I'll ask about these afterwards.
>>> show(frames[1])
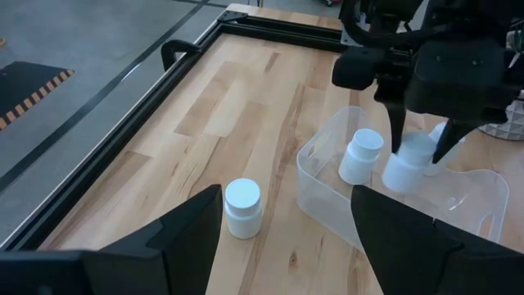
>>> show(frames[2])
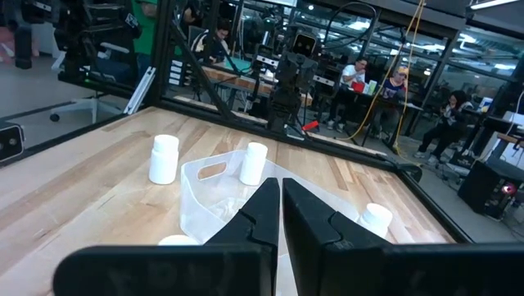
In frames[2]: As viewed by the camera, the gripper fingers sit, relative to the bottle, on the right.
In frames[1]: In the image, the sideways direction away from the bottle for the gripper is left.
